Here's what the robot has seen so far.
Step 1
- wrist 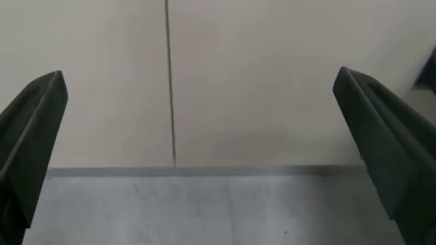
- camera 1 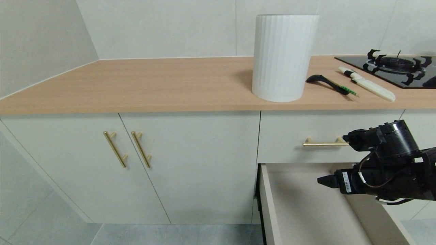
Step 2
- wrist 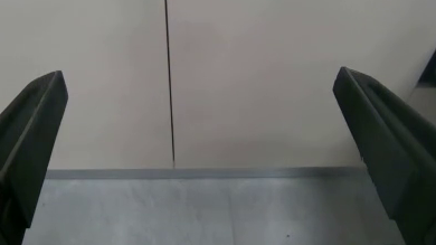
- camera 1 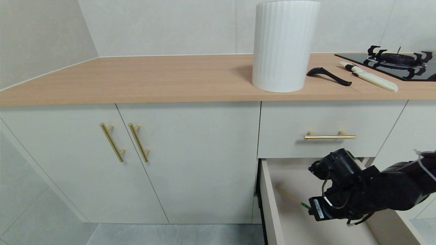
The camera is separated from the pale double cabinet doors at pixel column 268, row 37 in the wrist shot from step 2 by 0.530 metres.
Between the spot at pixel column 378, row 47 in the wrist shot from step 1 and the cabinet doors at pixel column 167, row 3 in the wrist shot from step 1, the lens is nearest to the cabinet doors at pixel column 167, row 3 in the wrist shot from step 1.
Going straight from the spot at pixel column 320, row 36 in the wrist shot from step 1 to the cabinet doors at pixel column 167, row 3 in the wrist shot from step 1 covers 0.228 metres.
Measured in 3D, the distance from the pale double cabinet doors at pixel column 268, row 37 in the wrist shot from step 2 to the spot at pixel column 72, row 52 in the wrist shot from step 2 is 0.285 metres.
